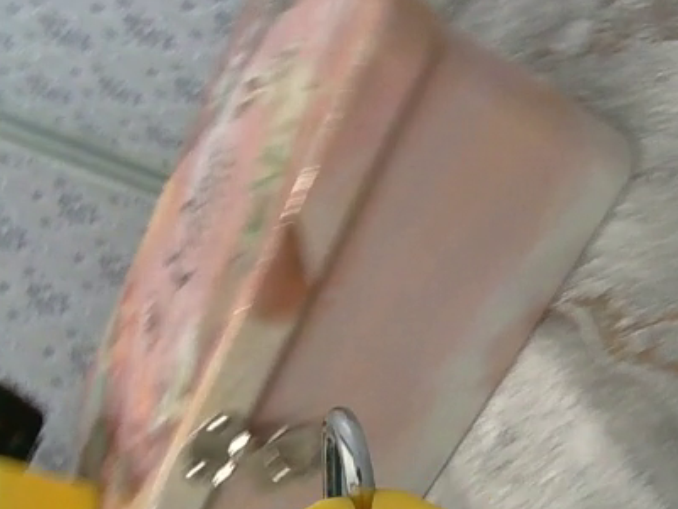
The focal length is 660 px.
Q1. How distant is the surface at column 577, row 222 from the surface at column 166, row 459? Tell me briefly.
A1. Approximately 5 in.

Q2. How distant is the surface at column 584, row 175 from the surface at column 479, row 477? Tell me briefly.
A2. Approximately 4 in.

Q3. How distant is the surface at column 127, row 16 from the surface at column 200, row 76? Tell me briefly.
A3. Approximately 4 in.

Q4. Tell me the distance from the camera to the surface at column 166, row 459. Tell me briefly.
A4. About 7 in.

